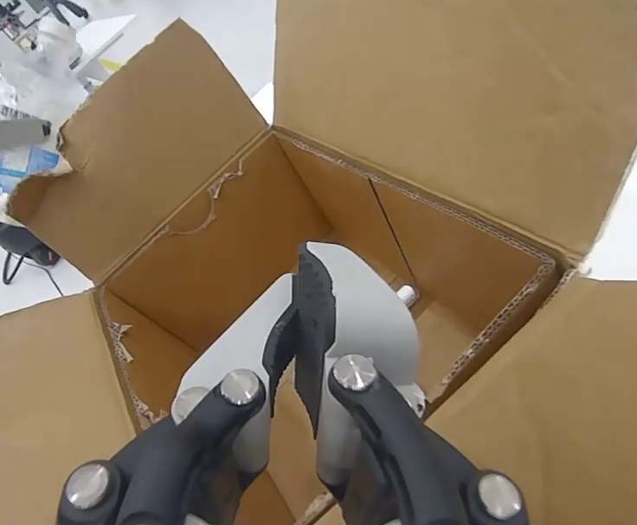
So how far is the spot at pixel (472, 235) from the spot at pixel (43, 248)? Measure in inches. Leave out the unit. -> 92.4
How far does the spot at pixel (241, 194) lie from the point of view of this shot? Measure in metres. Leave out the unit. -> 0.421
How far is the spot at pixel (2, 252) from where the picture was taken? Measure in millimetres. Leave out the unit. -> 2571
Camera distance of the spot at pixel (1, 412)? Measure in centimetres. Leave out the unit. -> 26.1
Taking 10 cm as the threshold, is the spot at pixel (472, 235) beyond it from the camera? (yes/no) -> yes
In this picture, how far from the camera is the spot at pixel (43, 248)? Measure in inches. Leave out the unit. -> 80.6
